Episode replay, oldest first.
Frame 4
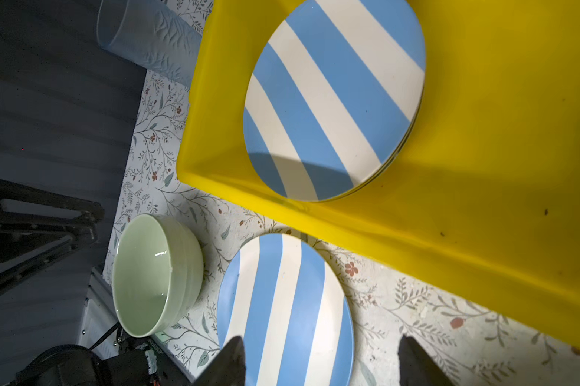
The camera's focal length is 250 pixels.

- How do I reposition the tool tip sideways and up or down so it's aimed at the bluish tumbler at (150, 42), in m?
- Left 0.200 meters, then up 0.120 meters
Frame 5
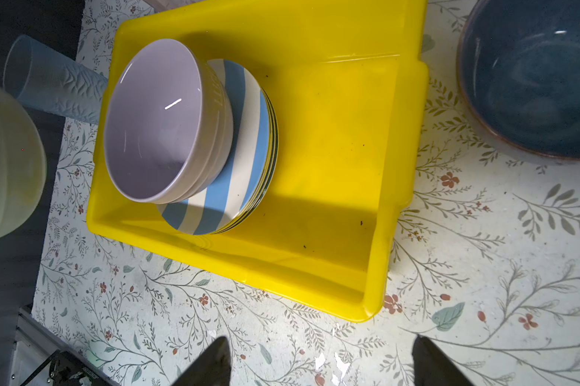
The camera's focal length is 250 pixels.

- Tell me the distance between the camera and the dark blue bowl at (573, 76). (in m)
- Around 0.205 meters
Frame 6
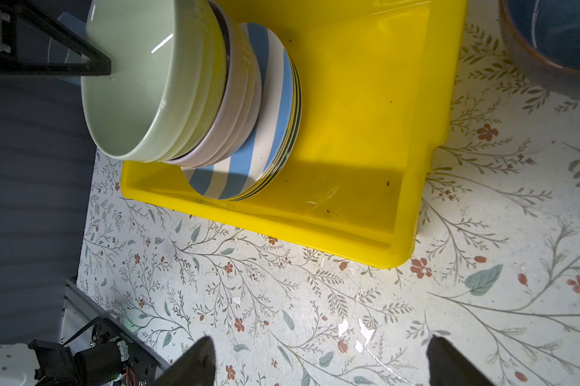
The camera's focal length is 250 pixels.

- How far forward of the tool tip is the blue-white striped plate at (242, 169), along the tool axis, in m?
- Around 0.220 meters
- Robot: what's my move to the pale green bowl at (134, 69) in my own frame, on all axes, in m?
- Left 0.189 meters, then up 0.092 meters, then forward 0.228 meters
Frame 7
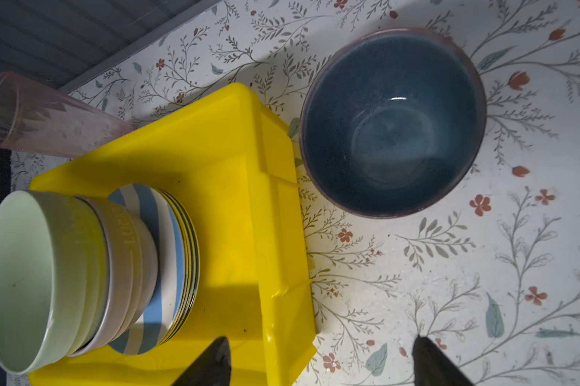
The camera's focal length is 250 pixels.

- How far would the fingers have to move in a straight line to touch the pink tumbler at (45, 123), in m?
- Around 0.408 meters
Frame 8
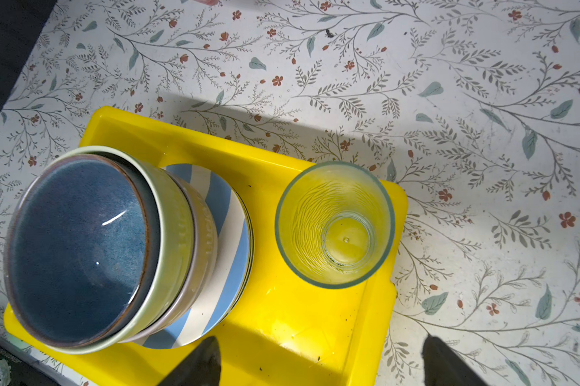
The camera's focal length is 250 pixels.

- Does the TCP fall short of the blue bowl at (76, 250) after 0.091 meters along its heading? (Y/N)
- Y
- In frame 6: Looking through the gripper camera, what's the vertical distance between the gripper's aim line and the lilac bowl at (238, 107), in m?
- Up 0.061 meters
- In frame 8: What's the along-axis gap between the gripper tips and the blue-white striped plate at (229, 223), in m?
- Around 0.194 meters
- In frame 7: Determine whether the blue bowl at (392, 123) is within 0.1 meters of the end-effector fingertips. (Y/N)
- N
